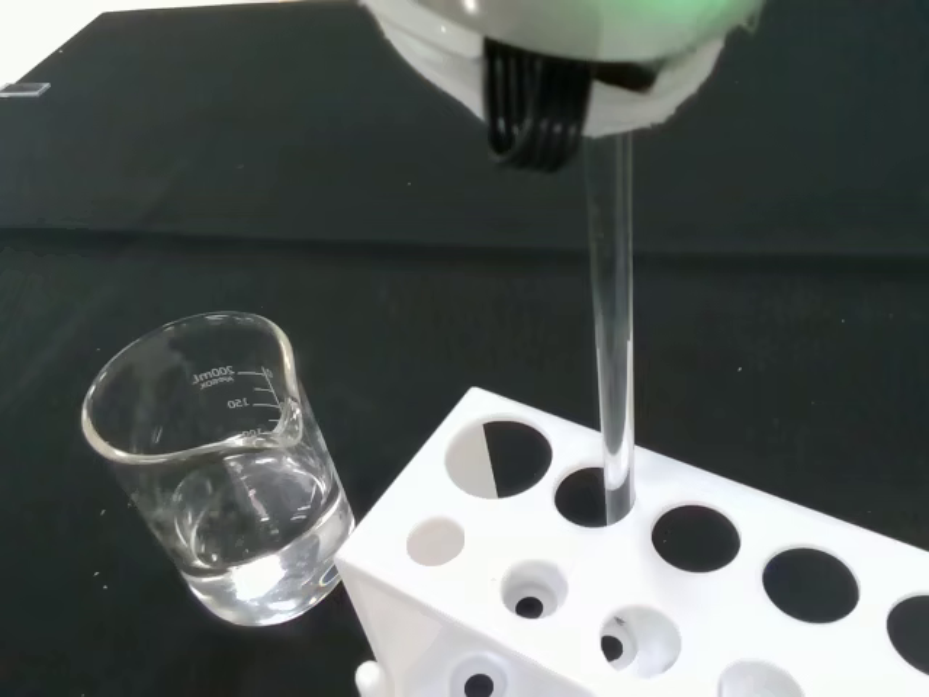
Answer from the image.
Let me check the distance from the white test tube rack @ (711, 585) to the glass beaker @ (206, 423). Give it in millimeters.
200
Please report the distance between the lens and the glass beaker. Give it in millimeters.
335
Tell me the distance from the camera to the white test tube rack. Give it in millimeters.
215
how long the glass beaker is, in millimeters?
115
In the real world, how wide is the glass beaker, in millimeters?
61
